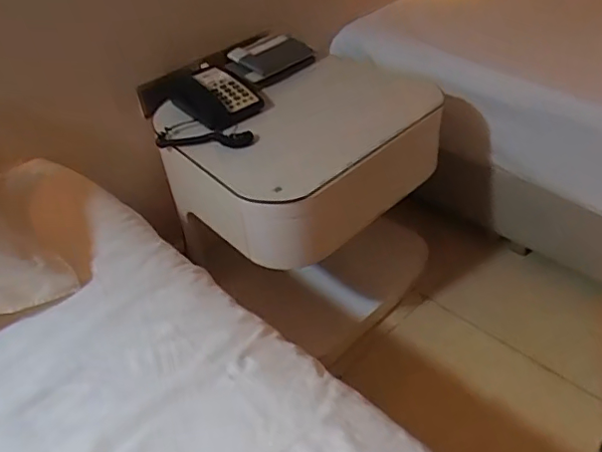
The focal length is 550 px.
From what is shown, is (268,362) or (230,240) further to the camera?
(230,240)

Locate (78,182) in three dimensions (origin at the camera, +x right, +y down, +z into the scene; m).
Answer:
(-0.464, -0.090, 1.158)

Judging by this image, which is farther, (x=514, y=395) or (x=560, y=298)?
(x=560, y=298)

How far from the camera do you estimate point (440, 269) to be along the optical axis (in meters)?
1.604

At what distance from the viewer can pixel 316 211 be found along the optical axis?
1.116 metres

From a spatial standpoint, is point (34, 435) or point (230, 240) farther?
point (230, 240)

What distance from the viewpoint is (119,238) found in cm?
102.6

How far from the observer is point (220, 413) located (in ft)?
2.375

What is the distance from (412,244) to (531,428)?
0.558 meters

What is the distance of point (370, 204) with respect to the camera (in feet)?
4.119

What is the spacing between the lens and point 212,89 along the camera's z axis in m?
1.340

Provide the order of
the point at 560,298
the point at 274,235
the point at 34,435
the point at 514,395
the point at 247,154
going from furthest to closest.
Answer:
the point at 560,298 > the point at 514,395 > the point at 247,154 > the point at 274,235 > the point at 34,435

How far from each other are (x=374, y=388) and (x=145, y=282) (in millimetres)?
723

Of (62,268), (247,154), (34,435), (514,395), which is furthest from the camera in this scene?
(514,395)

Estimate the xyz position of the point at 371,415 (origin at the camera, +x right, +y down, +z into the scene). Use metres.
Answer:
(0.092, 0.246, 0.718)

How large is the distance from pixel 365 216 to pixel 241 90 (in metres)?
0.430

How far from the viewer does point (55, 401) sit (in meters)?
0.743

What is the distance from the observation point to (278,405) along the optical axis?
0.725 meters

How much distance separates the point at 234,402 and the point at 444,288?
990 mm

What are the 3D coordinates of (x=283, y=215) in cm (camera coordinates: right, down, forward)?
(-3.4, -2.0, 106.0)

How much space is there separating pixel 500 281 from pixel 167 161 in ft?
3.265

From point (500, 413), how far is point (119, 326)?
0.949m

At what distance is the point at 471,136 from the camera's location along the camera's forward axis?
5.141 ft
